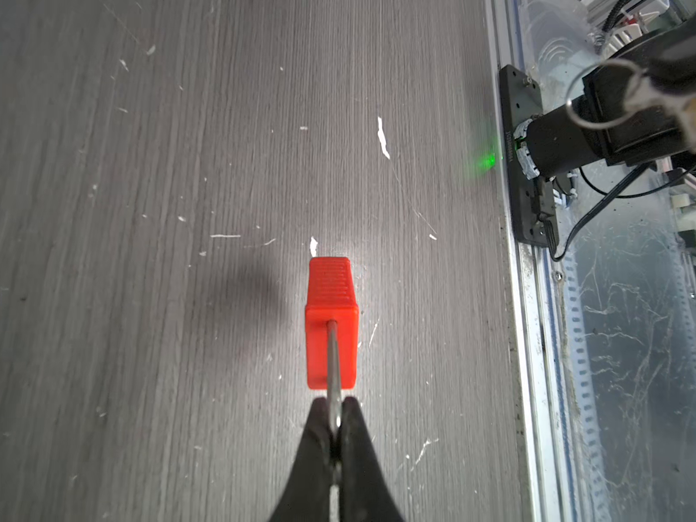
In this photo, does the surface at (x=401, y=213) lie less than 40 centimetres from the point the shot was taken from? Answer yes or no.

yes

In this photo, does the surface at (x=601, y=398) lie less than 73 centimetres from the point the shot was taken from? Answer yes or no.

yes

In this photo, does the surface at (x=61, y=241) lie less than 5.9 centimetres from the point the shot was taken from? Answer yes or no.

no

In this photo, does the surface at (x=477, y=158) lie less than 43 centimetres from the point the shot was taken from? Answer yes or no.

yes

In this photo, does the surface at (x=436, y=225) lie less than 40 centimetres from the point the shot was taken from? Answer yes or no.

yes

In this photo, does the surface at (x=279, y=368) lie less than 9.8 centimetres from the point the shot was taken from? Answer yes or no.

no

